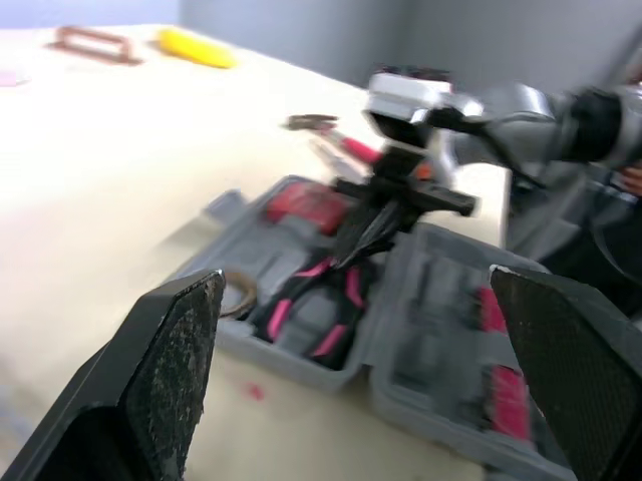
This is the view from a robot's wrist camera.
Taking the spot at pixel (455, 384) as the reference, the spot at pixel (359, 143) is farther away by 271 mm.
Seen from the camera, the spot at pixel (321, 261) lies at a depth of 277 mm.
The distance from the camera to the spot at pixel (279, 208) is 317 mm.
In camera coordinates, the spot at pixel (231, 273) has a depth of 252 mm.
